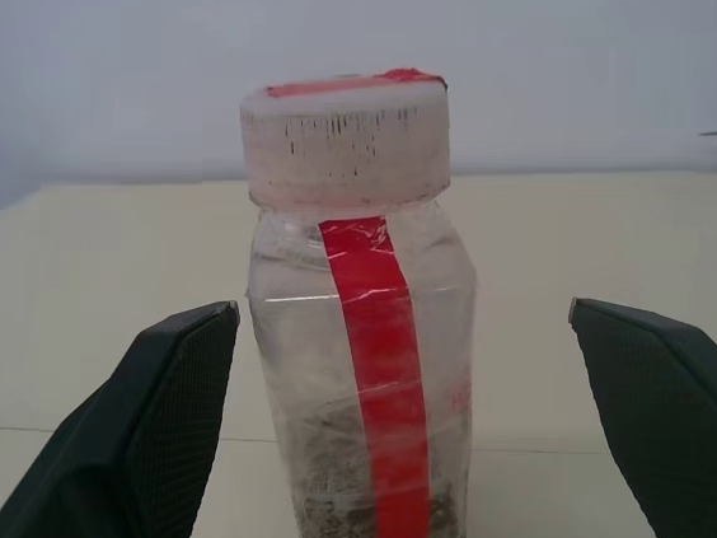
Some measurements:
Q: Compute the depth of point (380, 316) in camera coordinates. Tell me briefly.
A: It's 0.083 m away.
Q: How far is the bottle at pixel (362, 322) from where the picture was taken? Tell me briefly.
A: Looks like 0.076 m.
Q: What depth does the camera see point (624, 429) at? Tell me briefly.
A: Maybe 0.081 m.
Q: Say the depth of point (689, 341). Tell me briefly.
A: 0.071 m.
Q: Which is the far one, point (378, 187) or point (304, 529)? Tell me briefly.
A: point (304, 529)
